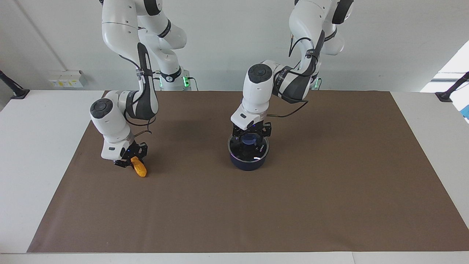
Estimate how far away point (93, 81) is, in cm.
196.7
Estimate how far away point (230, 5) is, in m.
1.490
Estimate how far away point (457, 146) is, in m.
1.058
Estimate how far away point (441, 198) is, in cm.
90.6
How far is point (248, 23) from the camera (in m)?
1.586
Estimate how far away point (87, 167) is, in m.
0.958
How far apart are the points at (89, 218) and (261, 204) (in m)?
0.647
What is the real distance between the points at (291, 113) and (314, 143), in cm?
20.2
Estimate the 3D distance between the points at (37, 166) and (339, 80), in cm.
216.8
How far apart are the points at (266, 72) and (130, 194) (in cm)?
70.2
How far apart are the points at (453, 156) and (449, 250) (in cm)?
45.4
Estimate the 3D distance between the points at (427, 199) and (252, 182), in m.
0.703
